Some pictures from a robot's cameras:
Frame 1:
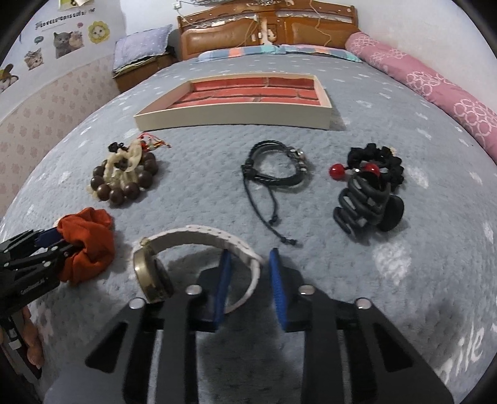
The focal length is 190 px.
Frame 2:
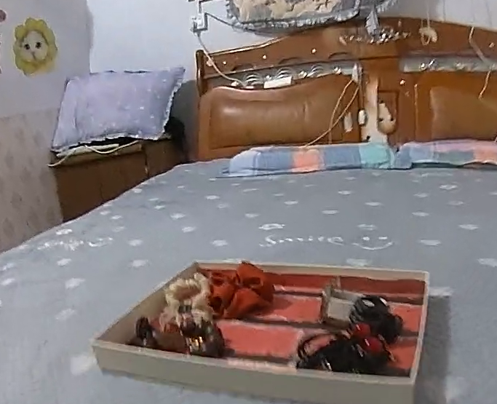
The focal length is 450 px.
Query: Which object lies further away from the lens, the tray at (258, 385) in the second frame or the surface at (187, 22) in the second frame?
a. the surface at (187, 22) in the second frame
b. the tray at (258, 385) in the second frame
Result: a. the surface at (187, 22) in the second frame
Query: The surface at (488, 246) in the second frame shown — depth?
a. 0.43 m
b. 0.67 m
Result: b. 0.67 m
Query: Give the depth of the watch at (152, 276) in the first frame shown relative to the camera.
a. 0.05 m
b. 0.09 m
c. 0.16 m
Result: b. 0.09 m
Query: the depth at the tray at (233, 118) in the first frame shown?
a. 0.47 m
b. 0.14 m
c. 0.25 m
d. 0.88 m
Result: c. 0.25 m
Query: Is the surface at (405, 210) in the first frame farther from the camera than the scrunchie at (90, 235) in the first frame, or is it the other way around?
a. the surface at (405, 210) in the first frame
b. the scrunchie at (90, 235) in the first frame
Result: a. the surface at (405, 210) in the first frame
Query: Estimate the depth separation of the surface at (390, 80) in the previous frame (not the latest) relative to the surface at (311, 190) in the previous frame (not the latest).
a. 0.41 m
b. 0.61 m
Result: a. 0.41 m
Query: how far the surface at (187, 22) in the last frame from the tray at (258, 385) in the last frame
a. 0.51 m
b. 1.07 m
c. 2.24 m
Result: c. 2.24 m
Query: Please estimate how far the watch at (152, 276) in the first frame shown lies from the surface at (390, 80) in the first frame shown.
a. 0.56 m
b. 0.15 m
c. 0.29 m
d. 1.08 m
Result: d. 1.08 m
